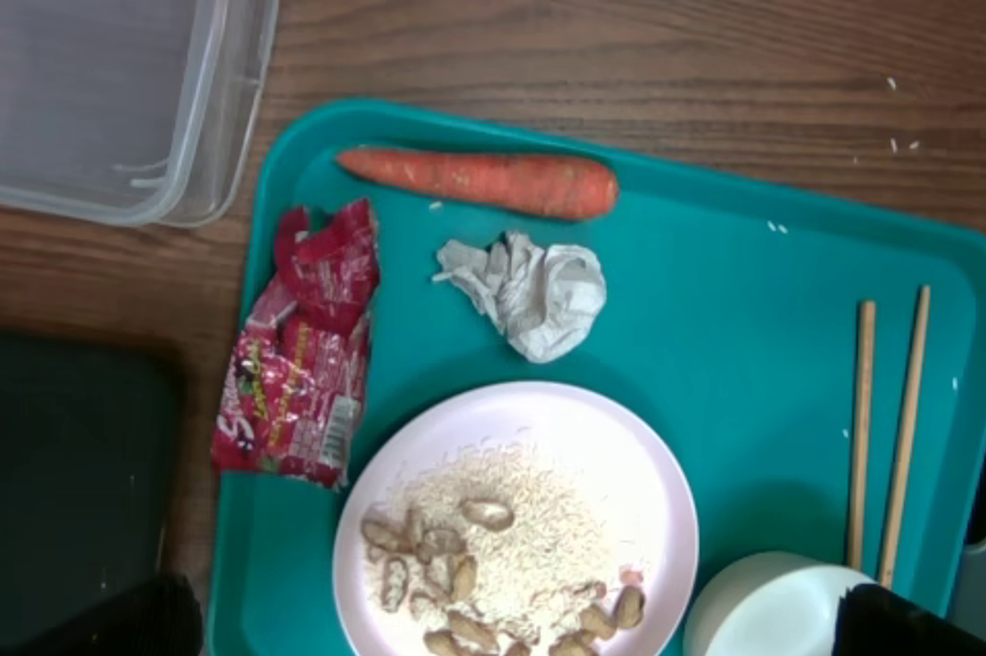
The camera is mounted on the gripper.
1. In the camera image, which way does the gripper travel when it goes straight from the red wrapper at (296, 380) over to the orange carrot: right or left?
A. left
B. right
B.
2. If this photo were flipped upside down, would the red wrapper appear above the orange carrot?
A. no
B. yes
B.
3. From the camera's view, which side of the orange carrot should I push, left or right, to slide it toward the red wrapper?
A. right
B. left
A.
